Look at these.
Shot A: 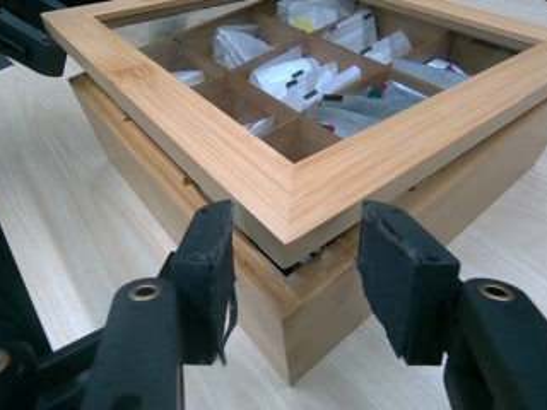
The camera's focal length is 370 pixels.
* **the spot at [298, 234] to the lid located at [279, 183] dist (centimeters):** 2.4
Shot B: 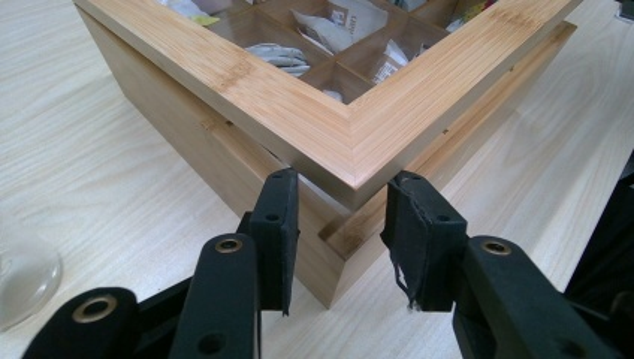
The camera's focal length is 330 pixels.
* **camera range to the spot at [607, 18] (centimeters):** 35.9
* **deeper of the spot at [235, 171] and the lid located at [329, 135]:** spot at [235, 171]
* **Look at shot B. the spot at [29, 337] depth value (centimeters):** 16.1
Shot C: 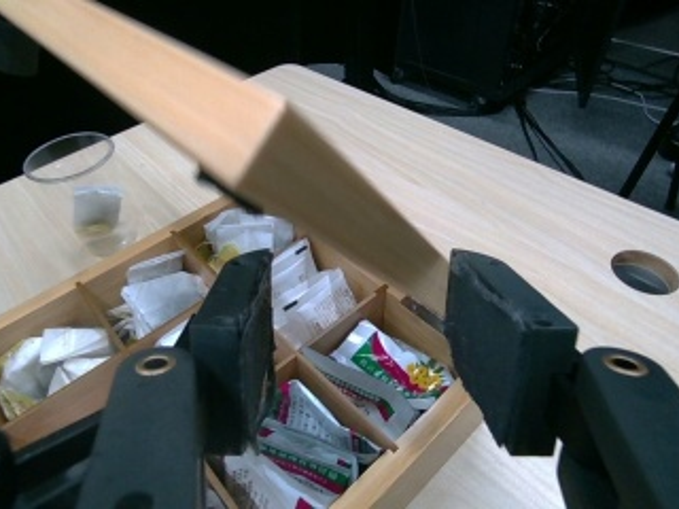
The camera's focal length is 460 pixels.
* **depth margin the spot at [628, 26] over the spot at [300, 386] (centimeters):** 174.8
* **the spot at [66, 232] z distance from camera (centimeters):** 43.9
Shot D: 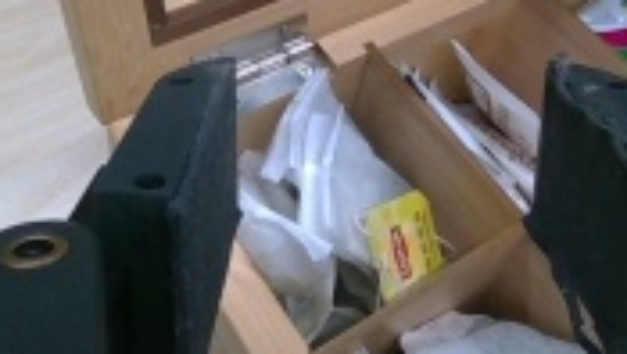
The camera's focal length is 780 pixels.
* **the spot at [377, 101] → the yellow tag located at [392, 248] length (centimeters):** 4.9
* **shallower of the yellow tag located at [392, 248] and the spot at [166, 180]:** spot at [166, 180]
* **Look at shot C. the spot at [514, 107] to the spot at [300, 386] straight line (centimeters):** 186.0
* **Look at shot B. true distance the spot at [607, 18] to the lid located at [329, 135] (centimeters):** 45.0
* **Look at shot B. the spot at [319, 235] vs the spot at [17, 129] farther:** spot at [17, 129]
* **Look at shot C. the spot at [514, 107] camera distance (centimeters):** 183.0
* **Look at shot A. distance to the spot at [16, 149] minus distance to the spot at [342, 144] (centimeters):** 18.6
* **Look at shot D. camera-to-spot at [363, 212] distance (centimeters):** 20.5
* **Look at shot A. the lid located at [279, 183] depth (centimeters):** 11.6
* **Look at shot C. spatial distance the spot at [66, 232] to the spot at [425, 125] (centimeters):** 41.1
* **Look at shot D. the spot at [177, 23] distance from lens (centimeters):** 20.3
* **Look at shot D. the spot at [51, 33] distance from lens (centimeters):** 31.5
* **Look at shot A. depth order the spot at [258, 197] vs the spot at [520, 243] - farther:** spot at [520, 243]
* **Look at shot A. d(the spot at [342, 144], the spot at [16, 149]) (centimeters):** 31.7
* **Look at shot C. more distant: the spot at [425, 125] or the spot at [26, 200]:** spot at [425, 125]
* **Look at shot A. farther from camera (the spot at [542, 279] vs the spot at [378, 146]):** spot at [542, 279]
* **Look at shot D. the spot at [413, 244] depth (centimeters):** 21.5
